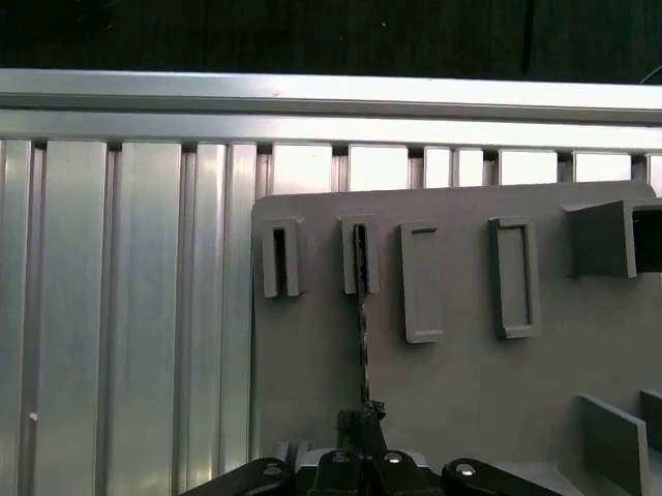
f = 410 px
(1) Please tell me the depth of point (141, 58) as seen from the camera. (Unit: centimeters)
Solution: ~105.5 cm
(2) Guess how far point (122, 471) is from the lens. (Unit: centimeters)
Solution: ~21.0 cm
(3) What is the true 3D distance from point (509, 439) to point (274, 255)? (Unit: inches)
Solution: ~5.9 in
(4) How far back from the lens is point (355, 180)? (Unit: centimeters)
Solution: ~21.4 cm
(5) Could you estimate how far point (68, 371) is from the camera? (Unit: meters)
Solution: ~0.210 m
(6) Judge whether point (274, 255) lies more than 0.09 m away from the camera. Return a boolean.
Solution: True
